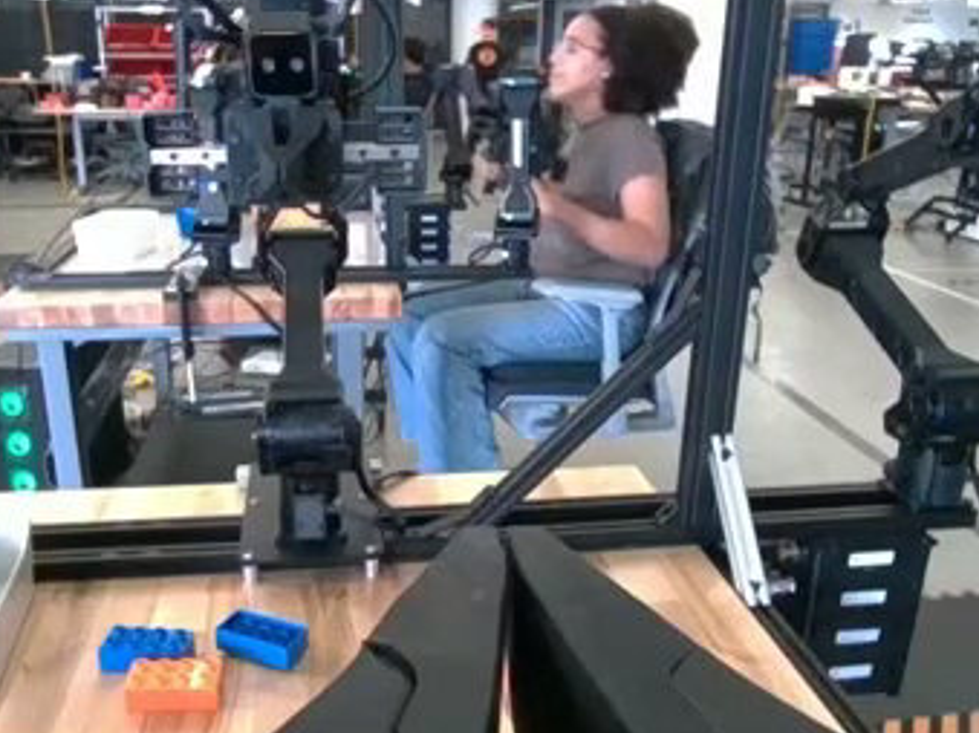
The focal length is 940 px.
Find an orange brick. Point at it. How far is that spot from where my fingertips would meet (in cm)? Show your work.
Where the fingertips would meet: pixel (518, 576), depth ≈ 11.0 cm
Orange brick: pixel (171, 682), depth ≈ 65.1 cm
Ahead = object depth - fingertip depth = 65.1 - 11.0 = 54.1 cm
Right of the fingertips ≈ -19.1 cm
Down from the fingertips ≈ 16.9 cm
Straight-line distance = √(ahead² + right² + down²) = √(54.1² + (-19.1)² + 16.9²) = 59.8 cm
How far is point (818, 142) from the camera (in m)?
4.57
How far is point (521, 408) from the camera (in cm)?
218.4
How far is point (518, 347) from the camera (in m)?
2.09
